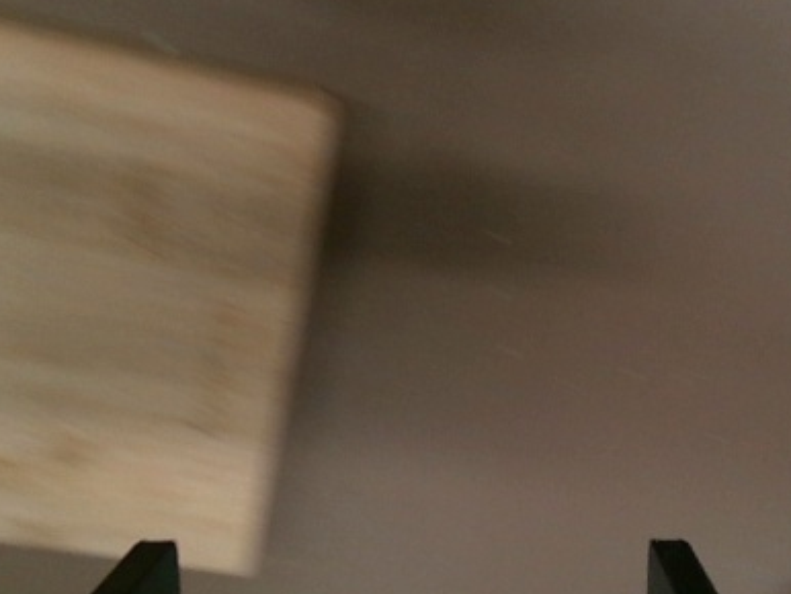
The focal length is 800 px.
How far forward, along the gripper's axis, is the board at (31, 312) from the tips of the jaws? In inches, please.
Answer:
about 5.3 in
To get the tool pointing straight at the board, which way do I go and by how much? In inches, please.
Answer:
6.0 in to the left / 1.2 in up
